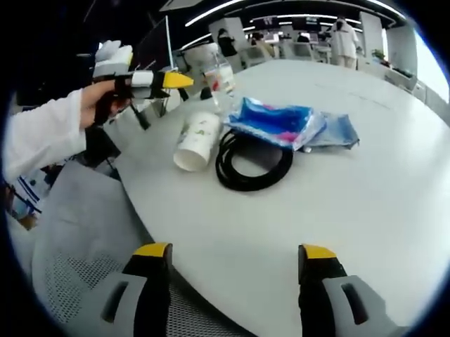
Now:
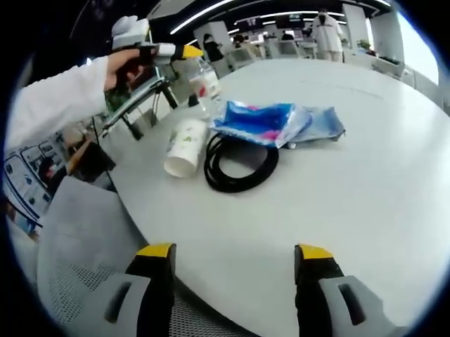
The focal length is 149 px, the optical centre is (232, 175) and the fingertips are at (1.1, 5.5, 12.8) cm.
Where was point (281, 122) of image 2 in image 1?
[298, 125]
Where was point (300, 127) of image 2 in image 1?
[316, 131]
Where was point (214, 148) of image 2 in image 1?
[227, 144]
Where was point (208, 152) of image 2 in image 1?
[221, 148]
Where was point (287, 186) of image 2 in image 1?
[300, 189]
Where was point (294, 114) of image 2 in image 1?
[312, 118]
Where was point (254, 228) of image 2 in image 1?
[264, 228]
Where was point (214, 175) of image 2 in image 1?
[225, 172]
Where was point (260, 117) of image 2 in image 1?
[277, 117]
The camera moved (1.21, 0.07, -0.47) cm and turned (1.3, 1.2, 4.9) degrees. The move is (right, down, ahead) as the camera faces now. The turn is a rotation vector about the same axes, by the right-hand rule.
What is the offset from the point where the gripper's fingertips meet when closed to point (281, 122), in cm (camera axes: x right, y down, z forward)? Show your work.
Same point in image 1: (298, 125)
Lens distortion: too large to triangulate
Estimated depth ≈ 17.8 cm
Right of the camera ≈ 6.4 cm
Down from the camera ≈ -6.9 cm
From the fingertips = (right, down, depth) - fingertips = (6.4, -6.9, 17.8) - (1.1, 5.5, 12.8) = (5.3, -12.4, 5.0) cm
Would closing now pinch that exact spot? no
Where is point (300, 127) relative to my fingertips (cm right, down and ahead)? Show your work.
Same point in image 1: (316, 131)
Lens distortion: too large to triangulate
Estimated depth ≈ 18.2 cm
Right of the camera ≈ 9.4 cm
Down from the camera ≈ -6.6 cm
From the fingertips = (right, down, depth) - fingertips = (9.4, -6.6, 18.2) - (1.1, 5.5, 12.8) = (8.3, -12.1, 5.4) cm
Would closing now pinch that exact spot? no
